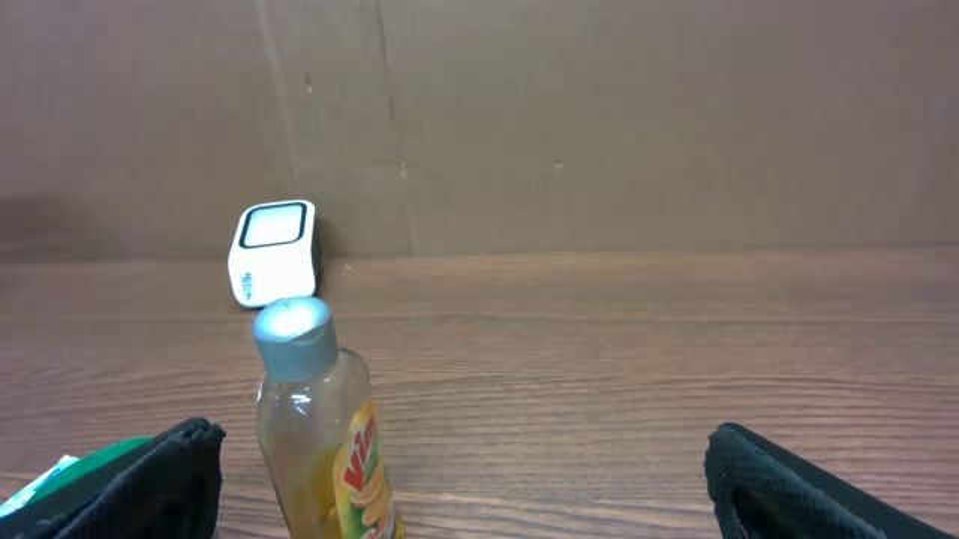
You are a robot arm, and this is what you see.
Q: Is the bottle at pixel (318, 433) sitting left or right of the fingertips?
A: left
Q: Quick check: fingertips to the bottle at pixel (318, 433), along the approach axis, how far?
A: 83 millimetres
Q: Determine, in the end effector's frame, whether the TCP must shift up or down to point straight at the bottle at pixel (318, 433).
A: down
